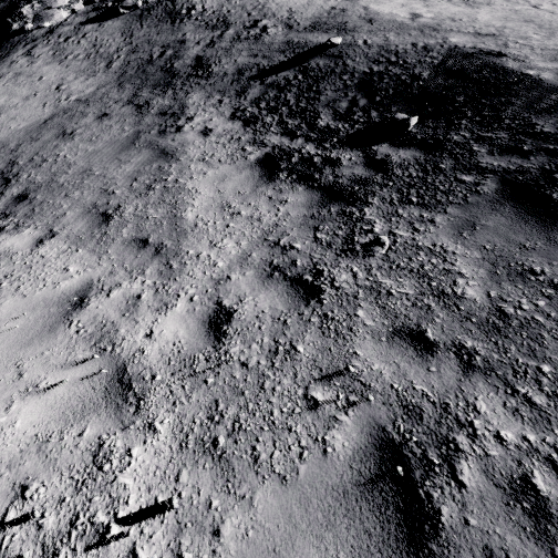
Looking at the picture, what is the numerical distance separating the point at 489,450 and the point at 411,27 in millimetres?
12737

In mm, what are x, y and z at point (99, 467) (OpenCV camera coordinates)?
(-1373, 1445, 2605)

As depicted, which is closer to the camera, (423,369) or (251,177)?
(423,369)

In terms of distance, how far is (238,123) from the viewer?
8433mm

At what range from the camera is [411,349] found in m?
3.13

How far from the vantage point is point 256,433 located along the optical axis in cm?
273

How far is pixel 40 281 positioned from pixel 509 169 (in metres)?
6.74

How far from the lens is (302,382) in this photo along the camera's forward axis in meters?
3.05

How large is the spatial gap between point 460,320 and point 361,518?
6.44ft

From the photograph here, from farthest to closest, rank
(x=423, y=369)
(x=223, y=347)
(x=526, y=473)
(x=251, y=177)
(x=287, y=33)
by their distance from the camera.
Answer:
(x=287, y=33) > (x=251, y=177) > (x=223, y=347) > (x=423, y=369) > (x=526, y=473)

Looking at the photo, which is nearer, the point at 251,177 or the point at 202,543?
the point at 202,543

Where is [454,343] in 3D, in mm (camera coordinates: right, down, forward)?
(1534, 575, 3098)

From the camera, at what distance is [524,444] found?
236 cm

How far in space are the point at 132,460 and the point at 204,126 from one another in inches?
301

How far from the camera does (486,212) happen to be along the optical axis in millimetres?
4517

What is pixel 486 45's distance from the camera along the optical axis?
914cm

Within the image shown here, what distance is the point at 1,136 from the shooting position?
1045cm

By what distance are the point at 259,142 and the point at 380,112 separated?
284 cm

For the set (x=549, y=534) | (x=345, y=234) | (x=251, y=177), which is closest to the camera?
(x=549, y=534)

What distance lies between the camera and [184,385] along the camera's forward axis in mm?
3223

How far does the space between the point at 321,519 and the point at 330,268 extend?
266cm

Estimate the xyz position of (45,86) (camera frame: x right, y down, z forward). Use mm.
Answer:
(-8102, -6632, 12565)

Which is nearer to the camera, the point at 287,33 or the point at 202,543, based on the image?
the point at 202,543
